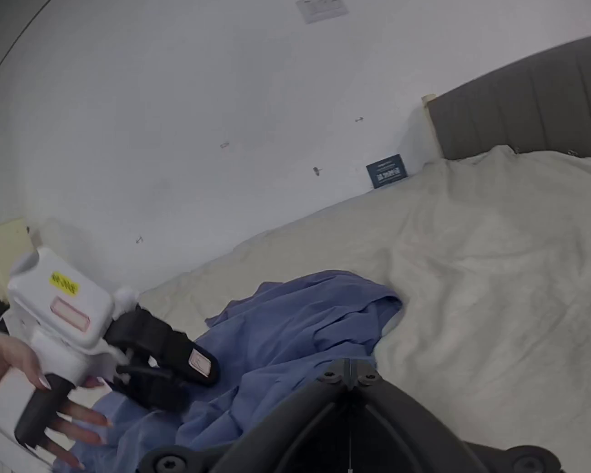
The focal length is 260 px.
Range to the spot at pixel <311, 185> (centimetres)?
The spot at pixel <311, 185> sits about 116.6 centimetres away.

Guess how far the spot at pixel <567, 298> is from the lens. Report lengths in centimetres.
14.6 centimetres or so.

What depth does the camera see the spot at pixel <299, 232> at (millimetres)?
Looks like 874 millimetres.

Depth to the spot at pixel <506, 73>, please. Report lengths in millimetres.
Somewhere near 441 millimetres.

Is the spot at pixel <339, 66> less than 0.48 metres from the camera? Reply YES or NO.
NO

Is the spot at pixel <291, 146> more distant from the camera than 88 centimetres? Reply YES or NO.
YES

